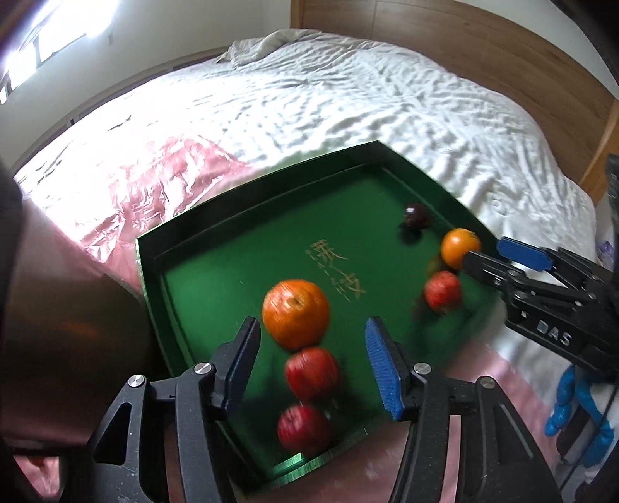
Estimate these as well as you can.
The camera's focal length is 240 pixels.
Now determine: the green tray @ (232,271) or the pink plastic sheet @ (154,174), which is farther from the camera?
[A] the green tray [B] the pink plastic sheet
[B]
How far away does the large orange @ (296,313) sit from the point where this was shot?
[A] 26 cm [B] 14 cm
[B]
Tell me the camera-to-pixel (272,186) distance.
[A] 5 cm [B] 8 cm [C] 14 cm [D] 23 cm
[D]
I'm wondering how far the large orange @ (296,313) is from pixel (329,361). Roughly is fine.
4 cm
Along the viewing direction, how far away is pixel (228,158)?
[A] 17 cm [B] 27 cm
[B]
